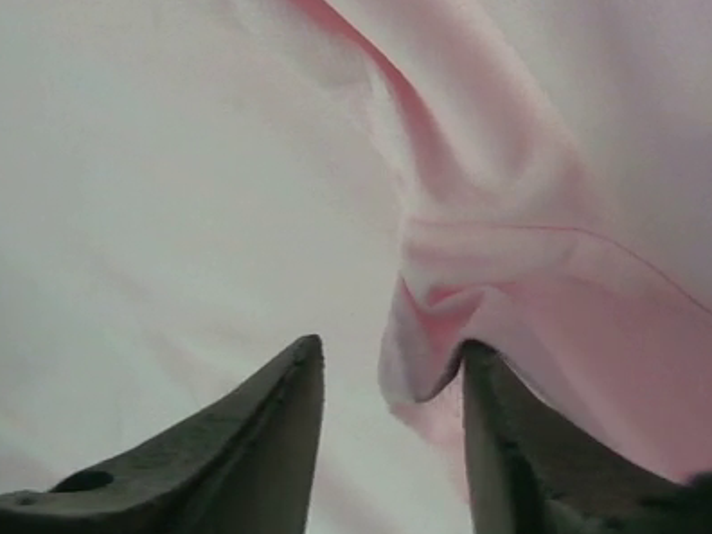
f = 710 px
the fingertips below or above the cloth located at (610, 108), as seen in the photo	Below.
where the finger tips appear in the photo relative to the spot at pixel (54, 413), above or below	Above.
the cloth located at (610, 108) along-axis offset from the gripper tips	1.5 in.
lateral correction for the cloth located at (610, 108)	Right.
